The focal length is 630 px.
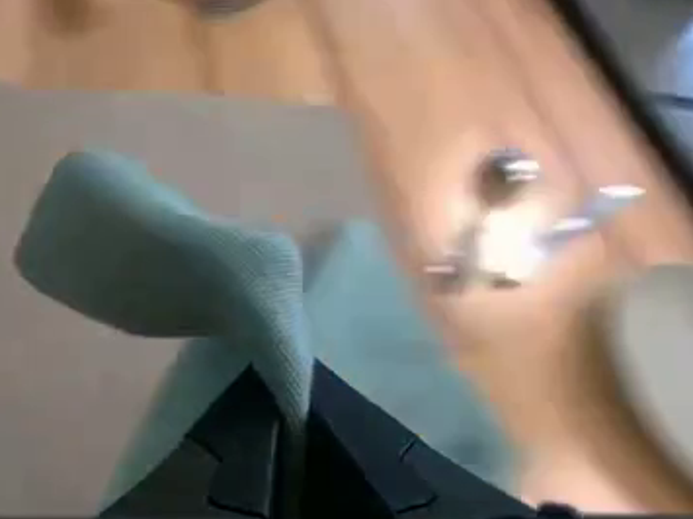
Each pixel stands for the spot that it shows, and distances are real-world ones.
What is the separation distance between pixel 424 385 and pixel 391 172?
0.17 m

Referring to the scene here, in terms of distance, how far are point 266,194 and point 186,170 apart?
53 millimetres

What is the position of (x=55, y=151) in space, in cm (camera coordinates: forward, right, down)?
(35.8, -17.3, -6.5)

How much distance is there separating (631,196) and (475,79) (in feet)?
0.54

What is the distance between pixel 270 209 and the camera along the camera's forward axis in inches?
15.75

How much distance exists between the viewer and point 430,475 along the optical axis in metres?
0.07

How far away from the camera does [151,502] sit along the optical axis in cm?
5.7

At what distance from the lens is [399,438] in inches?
2.99

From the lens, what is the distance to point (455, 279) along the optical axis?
43.0cm

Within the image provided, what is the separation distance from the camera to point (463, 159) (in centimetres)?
51.6

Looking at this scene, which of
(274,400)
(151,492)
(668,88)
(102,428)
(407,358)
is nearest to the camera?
(151,492)

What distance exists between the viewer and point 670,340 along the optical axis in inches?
18.46

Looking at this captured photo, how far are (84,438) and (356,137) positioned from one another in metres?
0.30

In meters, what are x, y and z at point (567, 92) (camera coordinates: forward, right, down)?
(0.648, 0.205, -0.158)

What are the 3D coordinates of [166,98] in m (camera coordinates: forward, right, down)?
(0.424, -0.123, -0.110)

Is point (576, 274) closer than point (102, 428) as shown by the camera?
No

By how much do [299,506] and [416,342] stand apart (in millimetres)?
299

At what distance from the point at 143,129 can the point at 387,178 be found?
6.85 inches

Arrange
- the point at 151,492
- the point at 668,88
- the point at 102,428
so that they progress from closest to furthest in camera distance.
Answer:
the point at 151,492, the point at 102,428, the point at 668,88

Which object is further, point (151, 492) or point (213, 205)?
point (213, 205)

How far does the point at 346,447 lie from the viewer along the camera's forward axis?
71 millimetres

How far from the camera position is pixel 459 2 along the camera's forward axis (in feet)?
2.23

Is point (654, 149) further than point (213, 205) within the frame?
Yes
